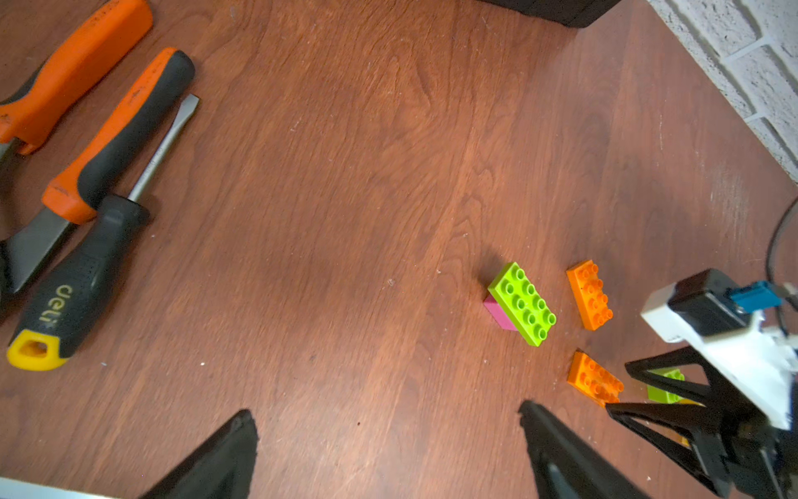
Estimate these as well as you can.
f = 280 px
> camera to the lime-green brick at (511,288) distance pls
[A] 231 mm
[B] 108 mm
[A]
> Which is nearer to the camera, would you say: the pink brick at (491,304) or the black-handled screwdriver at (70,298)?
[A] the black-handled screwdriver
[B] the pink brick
[A]
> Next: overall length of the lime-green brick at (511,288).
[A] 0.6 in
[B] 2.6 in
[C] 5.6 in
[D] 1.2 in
[B]
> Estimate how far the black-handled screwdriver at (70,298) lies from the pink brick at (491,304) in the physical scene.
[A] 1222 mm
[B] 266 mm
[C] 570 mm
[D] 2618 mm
[B]
